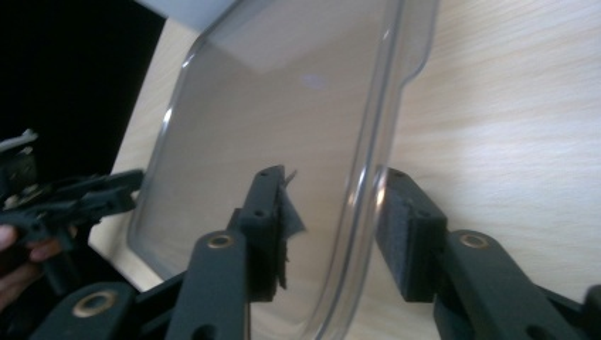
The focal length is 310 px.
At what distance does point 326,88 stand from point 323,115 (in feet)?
0.061

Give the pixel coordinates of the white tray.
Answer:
(192, 12)

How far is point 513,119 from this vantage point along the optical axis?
4.60 inches

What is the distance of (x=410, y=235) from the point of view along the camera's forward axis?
0.073 metres

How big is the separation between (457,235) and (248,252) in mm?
49

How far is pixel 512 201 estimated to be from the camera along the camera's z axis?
0.366 feet

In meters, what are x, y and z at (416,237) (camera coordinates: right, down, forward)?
(0.027, 0.016, 0.072)

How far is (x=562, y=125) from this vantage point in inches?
4.14

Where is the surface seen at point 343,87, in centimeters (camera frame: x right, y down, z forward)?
(2.5, -4.8, 17.9)

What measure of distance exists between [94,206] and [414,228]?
1.007 ft

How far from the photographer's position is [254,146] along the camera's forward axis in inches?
9.28

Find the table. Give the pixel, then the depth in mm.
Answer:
(510, 106), 118 mm

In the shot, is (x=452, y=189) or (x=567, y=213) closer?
(x=567, y=213)

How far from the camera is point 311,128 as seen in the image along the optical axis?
0.190 m

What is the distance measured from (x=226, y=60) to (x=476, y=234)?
291mm

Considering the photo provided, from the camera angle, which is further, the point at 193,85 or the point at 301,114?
the point at 193,85

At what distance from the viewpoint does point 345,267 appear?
12.9 centimetres

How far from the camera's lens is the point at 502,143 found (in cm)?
11.8

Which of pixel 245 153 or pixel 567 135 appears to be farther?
pixel 245 153
